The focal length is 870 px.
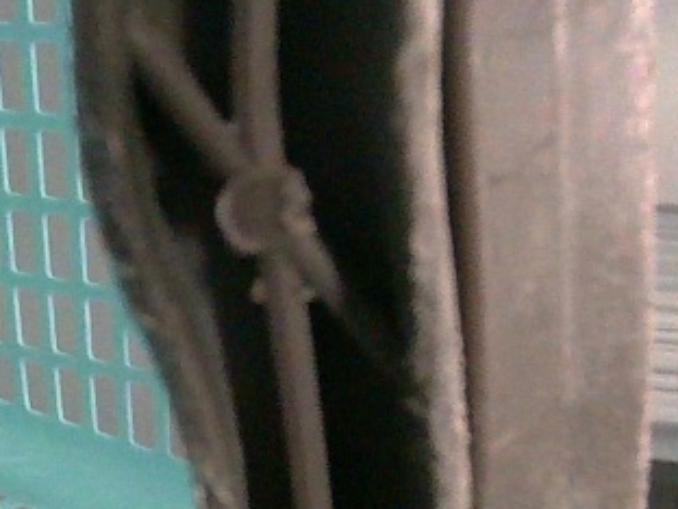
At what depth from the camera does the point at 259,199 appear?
0.248ft

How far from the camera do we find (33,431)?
0.30 m

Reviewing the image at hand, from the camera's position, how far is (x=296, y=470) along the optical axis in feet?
0.26

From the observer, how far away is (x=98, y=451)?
0.969 ft
